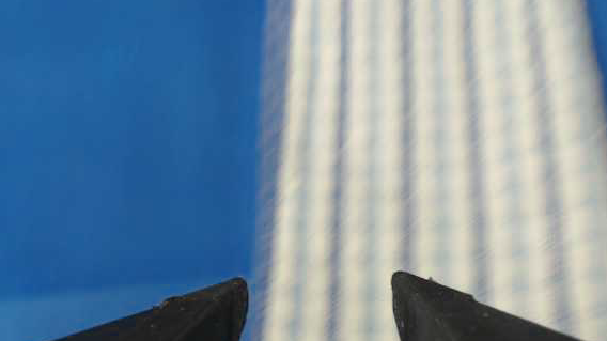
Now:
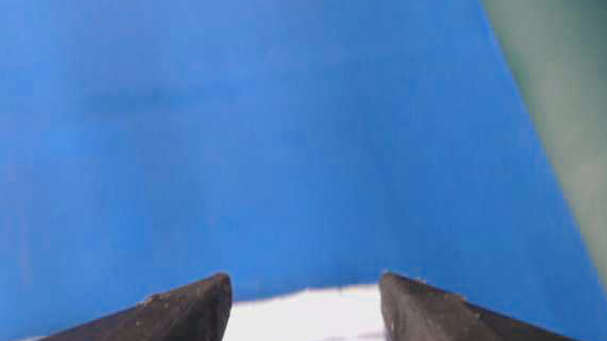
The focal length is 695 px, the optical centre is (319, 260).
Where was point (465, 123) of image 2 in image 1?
out of view
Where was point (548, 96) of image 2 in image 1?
out of view
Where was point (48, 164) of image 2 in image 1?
out of view
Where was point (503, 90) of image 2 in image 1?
out of view
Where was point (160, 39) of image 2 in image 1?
out of view
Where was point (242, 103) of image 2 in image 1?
out of view
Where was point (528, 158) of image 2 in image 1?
out of view
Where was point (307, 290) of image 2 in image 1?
out of view
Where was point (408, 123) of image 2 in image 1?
out of view
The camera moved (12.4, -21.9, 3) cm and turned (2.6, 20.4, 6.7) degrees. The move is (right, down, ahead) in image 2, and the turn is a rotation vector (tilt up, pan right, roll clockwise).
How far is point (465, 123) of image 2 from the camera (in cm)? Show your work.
Same point in image 1: out of view, so can't triangulate
Depth ≈ 34.2 cm
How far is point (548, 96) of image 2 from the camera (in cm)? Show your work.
Same point in image 1: out of view, so can't triangulate
Depth ≈ 33.6 cm
